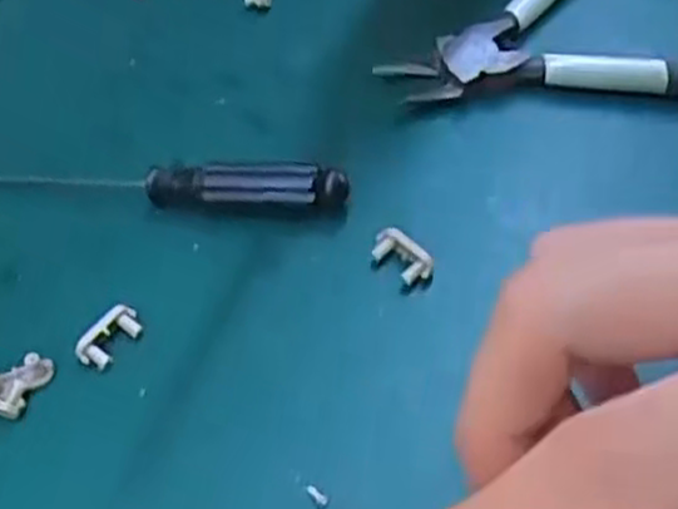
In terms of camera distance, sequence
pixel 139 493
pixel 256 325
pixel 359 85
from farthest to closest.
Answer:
pixel 359 85 > pixel 256 325 > pixel 139 493

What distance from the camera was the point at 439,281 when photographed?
0.263 meters

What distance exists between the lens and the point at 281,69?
0.316 meters

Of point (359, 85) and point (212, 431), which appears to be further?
point (359, 85)

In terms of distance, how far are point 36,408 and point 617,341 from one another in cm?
16.0

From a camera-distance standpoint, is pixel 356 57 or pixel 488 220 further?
pixel 356 57

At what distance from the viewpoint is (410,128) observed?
29.7 cm

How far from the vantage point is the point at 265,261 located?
0.274m

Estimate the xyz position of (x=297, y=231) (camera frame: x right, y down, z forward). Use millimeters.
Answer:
(-12, -7, 277)

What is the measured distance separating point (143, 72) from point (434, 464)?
17.3 cm

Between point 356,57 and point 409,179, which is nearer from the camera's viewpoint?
point 409,179

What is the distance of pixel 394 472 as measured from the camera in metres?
0.230

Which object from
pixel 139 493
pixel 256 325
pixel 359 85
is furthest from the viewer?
pixel 359 85

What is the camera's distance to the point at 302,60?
0.317 m

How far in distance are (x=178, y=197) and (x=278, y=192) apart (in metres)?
0.032

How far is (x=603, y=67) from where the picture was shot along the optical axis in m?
0.295

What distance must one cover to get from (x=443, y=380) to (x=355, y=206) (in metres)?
0.064

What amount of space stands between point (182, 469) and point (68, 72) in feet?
0.517

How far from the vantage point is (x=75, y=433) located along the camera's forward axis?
24.4 centimetres

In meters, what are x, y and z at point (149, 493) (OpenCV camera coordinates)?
(-0.047, 0.060, 0.232)

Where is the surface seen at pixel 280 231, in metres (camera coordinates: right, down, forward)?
(-0.018, -0.007, 0.278)

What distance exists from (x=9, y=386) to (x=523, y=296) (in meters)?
0.151

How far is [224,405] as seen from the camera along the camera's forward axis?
0.815 feet
